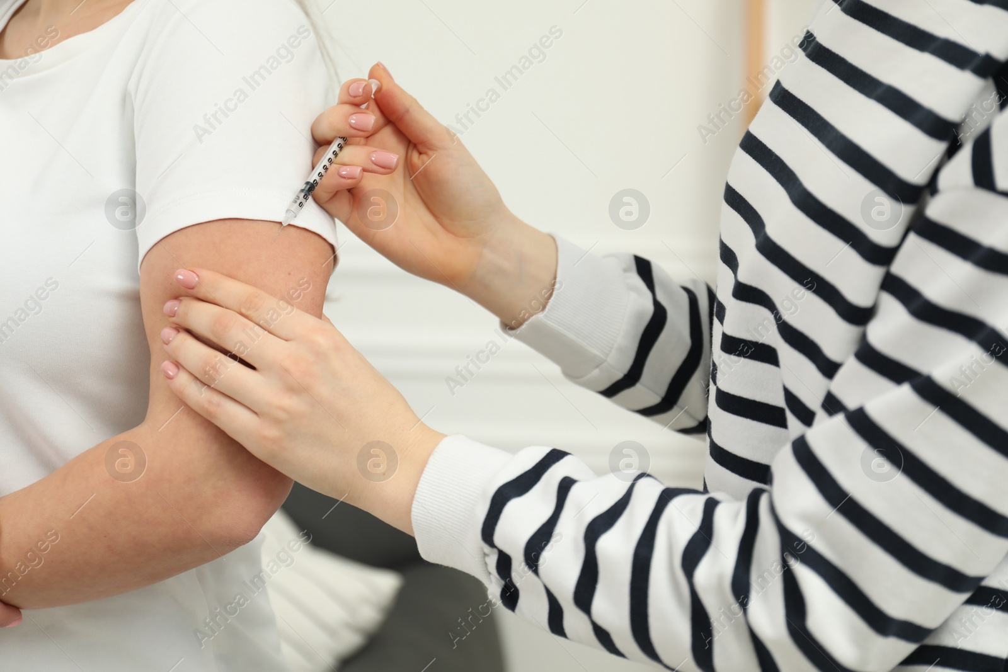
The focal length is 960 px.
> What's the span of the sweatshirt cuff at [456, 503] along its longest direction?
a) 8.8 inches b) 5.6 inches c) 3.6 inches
c
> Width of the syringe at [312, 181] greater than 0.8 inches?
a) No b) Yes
a
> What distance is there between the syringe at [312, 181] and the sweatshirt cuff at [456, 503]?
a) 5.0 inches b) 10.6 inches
b
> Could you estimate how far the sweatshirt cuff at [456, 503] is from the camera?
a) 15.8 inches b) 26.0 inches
b
